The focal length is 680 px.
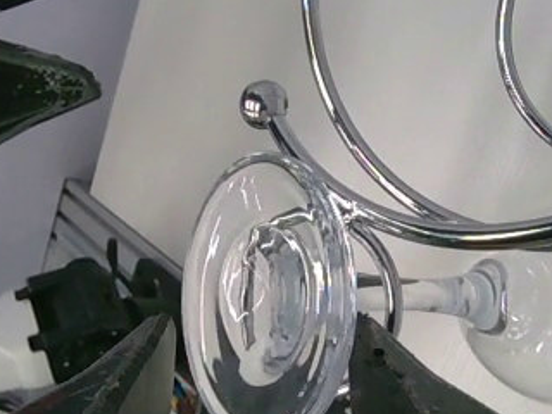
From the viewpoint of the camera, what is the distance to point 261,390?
0.172 m

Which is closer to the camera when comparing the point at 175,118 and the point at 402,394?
the point at 402,394

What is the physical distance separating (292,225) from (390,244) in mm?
299

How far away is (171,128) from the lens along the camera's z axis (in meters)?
0.677

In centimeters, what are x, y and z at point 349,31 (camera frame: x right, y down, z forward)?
(5.5, -13.0, 51.1)

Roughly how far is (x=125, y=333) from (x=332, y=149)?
21.3 centimetres

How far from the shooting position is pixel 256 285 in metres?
0.178

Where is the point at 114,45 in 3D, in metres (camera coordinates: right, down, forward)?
(-0.190, -0.190, 0.806)

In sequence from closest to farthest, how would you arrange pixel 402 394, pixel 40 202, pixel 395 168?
pixel 402 394 → pixel 395 168 → pixel 40 202

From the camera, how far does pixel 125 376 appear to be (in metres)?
0.102

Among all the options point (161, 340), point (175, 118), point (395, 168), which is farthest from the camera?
point (175, 118)

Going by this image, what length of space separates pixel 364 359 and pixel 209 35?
1.844 ft

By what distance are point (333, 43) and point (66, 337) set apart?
29.9cm

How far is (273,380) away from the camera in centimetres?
17.2

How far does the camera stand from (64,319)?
0.511 metres

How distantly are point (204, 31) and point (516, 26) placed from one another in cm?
32.5

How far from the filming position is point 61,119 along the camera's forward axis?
0.804m

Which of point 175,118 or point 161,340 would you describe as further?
point 175,118

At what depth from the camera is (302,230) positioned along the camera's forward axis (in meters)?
0.171

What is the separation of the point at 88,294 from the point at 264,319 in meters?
0.382

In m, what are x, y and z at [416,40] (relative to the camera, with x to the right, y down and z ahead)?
(0.096, -0.113, 0.465)

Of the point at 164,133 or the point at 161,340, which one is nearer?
the point at 161,340

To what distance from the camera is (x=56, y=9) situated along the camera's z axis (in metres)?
0.752
